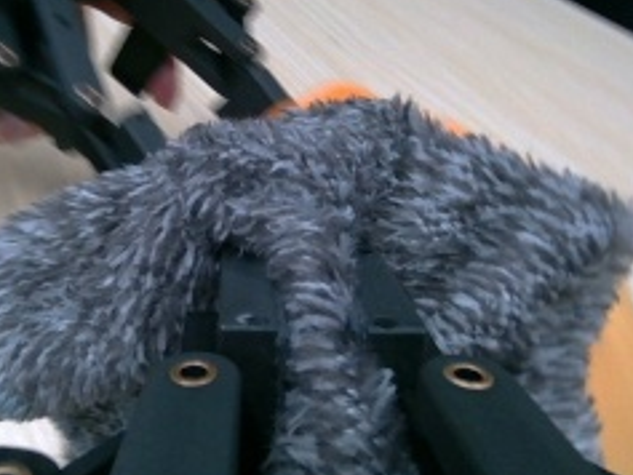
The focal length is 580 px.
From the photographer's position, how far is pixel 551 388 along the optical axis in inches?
3.79

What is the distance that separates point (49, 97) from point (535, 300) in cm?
11.8

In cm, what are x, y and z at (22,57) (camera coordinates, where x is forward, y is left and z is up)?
(13.6, 7.3, 4.5)

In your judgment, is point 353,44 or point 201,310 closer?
point 201,310

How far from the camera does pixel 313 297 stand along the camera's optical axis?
79mm

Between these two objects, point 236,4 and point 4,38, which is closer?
point 4,38

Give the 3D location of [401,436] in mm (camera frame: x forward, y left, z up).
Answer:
(73, -10, -24)

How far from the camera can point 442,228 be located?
0.323ft

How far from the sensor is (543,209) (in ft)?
0.324

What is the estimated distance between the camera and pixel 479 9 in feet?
1.688

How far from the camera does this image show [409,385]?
77mm

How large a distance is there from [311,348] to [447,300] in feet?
0.093

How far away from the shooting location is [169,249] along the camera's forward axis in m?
0.084

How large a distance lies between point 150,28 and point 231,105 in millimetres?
39

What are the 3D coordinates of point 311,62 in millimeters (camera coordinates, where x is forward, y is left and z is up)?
(400, 5, 120)

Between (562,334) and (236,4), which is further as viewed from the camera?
(236,4)

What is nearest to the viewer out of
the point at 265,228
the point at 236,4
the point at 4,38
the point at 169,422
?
the point at 169,422

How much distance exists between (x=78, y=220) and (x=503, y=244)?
67mm

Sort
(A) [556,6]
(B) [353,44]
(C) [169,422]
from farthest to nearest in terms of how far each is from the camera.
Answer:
(A) [556,6] > (B) [353,44] > (C) [169,422]

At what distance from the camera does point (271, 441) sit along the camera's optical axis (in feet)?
0.234

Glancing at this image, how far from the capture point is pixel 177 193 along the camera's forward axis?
0.087 m

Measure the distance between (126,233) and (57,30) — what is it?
0.081 meters
